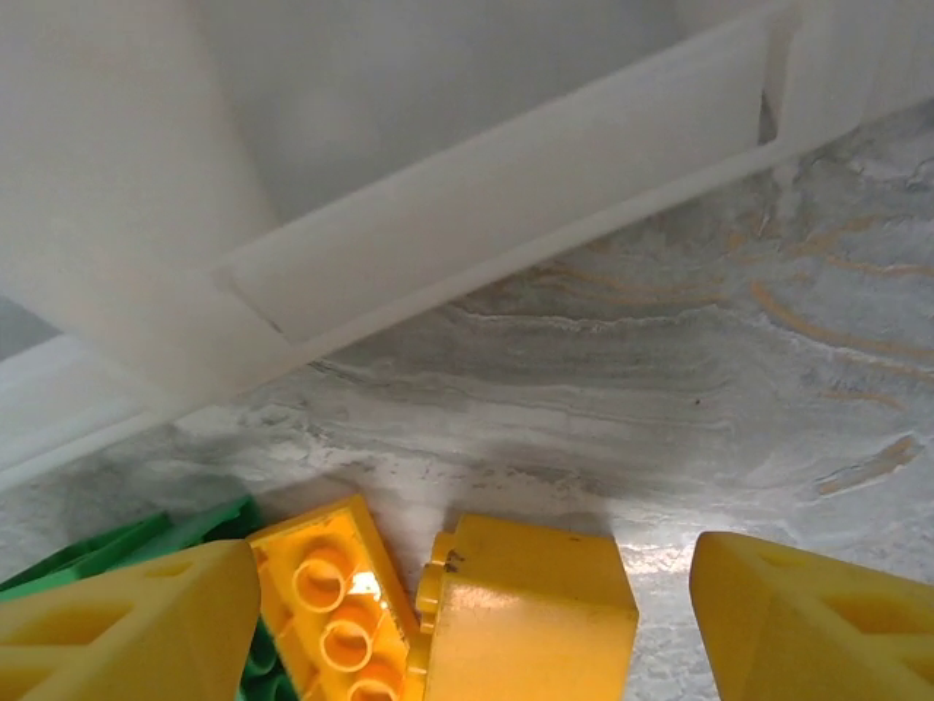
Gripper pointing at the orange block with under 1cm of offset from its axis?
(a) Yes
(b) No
(b)
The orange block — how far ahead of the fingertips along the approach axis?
0.7cm.
